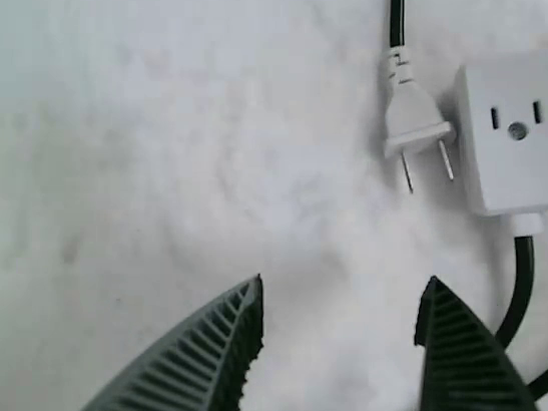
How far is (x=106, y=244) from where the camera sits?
0.519ft

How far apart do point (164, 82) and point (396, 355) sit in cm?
11.7

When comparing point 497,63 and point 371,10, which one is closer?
point 497,63

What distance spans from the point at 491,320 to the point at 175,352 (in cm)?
9.7

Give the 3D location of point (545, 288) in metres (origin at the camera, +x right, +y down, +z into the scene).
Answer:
(0.081, 0.025, 0.136)

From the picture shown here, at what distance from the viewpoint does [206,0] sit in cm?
15.4

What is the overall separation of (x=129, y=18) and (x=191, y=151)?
0.052m

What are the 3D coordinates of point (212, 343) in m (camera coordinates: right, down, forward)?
(-0.013, 0.029, 0.098)

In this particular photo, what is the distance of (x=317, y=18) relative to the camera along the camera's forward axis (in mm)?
148

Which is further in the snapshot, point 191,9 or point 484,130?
point 191,9

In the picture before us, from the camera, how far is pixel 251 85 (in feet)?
0.497

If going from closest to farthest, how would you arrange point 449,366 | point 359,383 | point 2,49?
1. point 449,366
2. point 359,383
3. point 2,49

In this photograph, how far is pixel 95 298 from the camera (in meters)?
0.158

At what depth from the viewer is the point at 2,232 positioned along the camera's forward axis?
0.165 meters

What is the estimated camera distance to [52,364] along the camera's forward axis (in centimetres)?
16.0

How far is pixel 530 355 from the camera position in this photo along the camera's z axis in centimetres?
13.6

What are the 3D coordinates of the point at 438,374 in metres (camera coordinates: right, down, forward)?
(0.031, 0.032, 0.087)

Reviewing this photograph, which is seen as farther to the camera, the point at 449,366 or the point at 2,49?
the point at 2,49

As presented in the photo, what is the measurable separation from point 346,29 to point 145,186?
0.084m

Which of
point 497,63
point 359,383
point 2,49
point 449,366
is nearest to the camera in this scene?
point 449,366

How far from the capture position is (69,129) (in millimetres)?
161

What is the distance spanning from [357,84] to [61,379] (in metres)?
0.142
